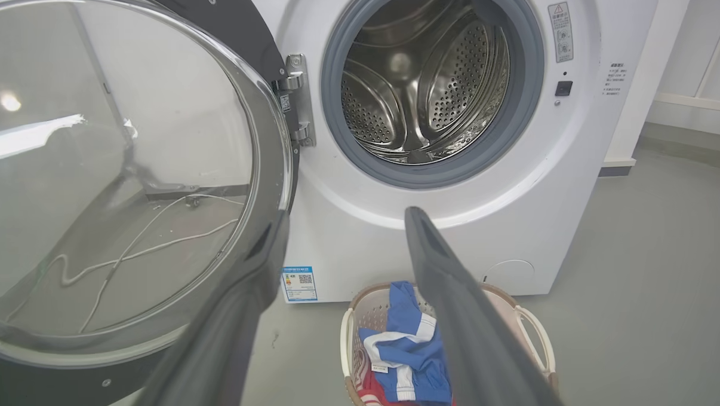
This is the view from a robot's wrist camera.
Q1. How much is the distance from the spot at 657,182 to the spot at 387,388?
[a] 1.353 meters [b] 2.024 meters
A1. [a]

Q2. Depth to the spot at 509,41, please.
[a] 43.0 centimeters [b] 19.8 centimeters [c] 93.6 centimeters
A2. [a]

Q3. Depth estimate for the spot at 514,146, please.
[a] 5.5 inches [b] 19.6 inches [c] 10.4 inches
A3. [b]

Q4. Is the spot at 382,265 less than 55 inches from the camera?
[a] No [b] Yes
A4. [b]

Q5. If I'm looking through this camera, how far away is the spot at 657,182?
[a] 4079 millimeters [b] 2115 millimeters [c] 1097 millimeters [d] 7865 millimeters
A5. [c]

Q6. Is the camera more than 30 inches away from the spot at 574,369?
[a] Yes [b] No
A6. [b]

